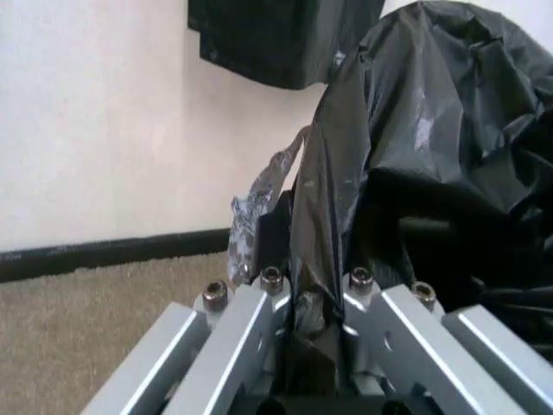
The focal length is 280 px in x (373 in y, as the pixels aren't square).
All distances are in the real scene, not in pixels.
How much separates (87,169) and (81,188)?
3.3 centimetres

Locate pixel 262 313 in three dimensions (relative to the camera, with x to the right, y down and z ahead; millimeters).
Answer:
(-4, 22, 78)

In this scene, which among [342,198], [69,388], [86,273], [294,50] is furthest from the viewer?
[86,273]

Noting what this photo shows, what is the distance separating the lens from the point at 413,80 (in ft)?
0.33

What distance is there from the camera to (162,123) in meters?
0.41

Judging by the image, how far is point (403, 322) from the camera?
70 millimetres

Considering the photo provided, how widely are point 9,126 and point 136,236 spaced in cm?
22.6

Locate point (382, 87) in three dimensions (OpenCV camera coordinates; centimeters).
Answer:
(3.9, -3.3, 10.2)

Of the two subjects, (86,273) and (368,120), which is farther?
(86,273)

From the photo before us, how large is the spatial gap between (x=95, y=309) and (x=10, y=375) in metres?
0.12

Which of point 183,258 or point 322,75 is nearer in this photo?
point 322,75

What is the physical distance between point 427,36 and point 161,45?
1.111ft

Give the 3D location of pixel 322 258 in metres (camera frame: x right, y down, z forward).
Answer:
(0.016, 0.013, 0.094)

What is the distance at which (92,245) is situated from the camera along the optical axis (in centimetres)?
49.6

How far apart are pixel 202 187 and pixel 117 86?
0.631 ft

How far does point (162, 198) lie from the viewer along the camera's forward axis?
1.623ft

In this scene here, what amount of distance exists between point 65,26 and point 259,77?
0.22m

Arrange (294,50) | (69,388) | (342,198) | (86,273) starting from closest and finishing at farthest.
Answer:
(342,198) < (294,50) < (69,388) < (86,273)

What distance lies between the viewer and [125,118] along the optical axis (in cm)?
38.9

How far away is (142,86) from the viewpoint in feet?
1.22

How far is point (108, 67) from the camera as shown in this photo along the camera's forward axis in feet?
1.13

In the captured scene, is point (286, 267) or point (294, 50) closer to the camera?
point (286, 267)

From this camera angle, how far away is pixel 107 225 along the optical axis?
19.11 inches
